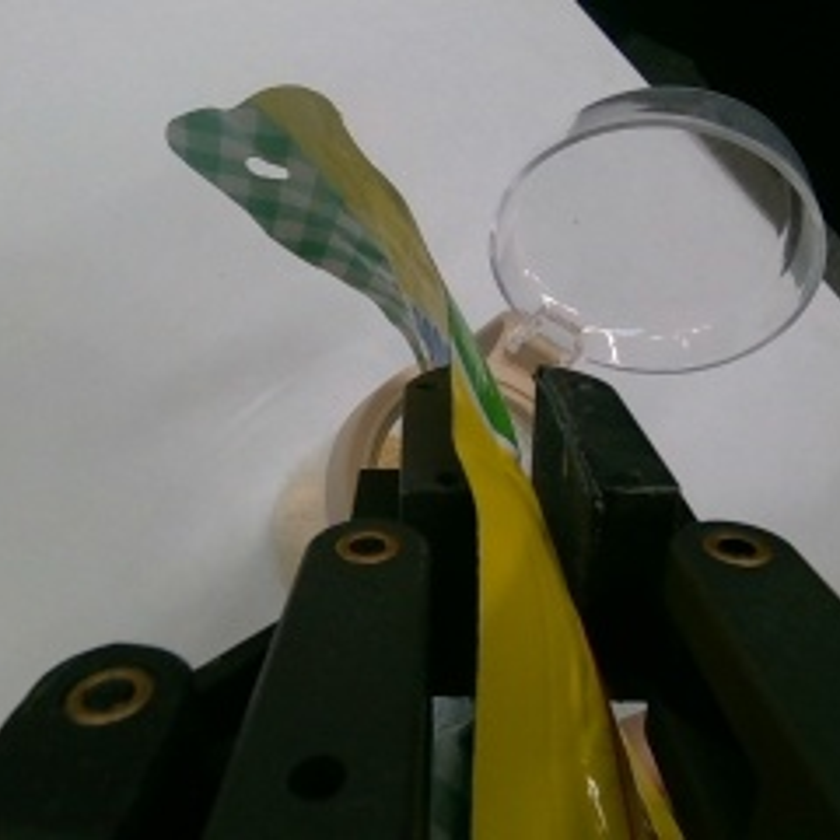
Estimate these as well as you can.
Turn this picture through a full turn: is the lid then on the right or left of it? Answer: right
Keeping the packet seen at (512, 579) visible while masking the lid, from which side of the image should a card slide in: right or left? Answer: right
